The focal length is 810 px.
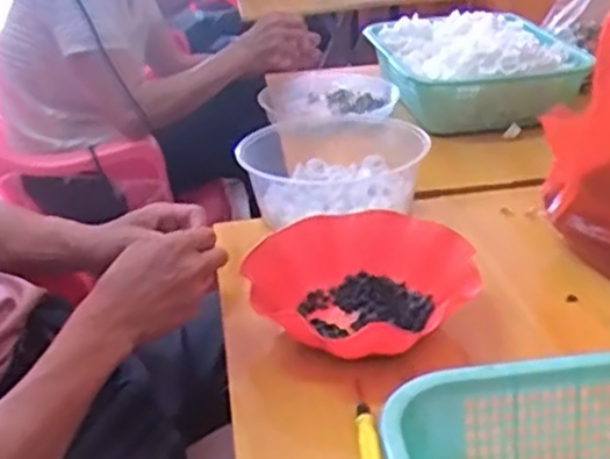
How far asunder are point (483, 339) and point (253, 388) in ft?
0.818

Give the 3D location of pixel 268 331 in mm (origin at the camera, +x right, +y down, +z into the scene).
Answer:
(-39, 112, 887)

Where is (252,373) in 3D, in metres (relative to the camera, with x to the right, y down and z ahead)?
(-0.056, 0.155, 0.876)

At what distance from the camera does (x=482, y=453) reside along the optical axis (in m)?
0.591

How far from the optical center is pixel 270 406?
2.911 feet

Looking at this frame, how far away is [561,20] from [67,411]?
3.913 ft

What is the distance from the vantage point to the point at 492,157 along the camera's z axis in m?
1.302

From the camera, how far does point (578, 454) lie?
59.9 centimetres

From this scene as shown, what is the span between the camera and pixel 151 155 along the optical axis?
53.33 inches

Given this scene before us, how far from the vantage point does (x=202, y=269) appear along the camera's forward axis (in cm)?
73.9

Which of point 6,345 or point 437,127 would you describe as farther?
point 437,127

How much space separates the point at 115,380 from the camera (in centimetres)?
83.5

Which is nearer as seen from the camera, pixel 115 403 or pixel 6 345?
pixel 6 345

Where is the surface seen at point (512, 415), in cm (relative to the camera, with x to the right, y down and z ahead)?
(14.9, 13.3, 58.6)

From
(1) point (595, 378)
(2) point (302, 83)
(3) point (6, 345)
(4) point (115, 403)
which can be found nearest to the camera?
(1) point (595, 378)

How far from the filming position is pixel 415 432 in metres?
0.560

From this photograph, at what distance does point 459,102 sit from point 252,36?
39.0 centimetres

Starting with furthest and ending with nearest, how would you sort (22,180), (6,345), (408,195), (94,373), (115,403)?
(22,180) → (408,195) → (115,403) → (6,345) → (94,373)

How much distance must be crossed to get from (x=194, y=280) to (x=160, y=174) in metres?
0.721

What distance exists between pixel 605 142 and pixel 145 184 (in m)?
0.846

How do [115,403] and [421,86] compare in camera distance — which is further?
[421,86]

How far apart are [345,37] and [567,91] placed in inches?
61.64

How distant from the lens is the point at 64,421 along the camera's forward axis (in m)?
0.655
